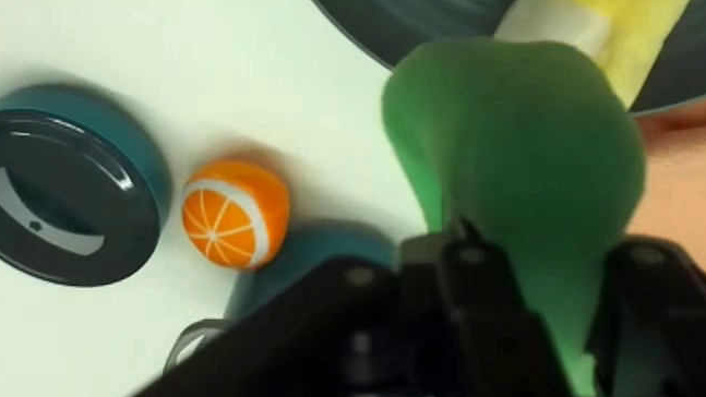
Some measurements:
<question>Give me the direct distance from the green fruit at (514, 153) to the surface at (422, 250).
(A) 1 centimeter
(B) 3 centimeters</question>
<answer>B</answer>
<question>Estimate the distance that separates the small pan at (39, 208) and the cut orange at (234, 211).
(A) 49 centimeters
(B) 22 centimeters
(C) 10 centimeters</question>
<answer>C</answer>
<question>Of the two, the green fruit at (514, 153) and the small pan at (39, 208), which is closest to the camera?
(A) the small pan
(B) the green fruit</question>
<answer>B</answer>
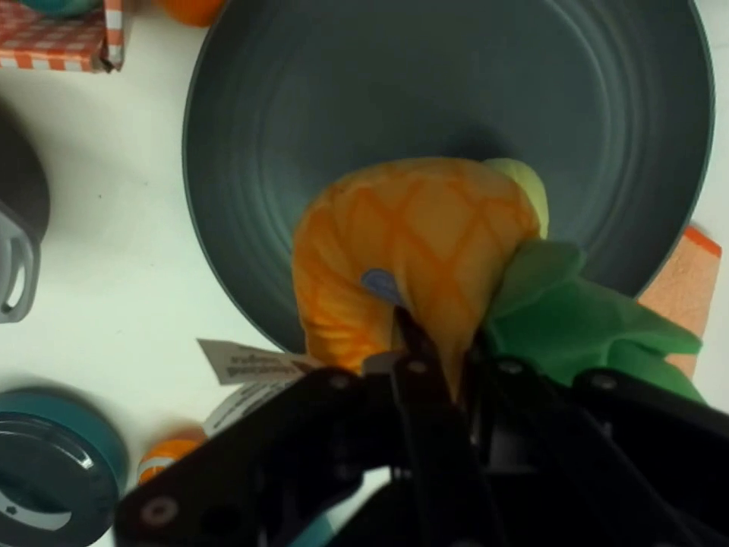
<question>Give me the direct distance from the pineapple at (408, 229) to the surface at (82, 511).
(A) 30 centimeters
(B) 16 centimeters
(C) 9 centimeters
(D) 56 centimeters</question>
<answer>A</answer>
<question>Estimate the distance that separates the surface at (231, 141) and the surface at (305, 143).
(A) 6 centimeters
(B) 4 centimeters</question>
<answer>B</answer>
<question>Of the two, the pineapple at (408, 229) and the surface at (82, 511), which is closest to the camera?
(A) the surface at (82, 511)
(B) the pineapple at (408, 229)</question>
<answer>B</answer>
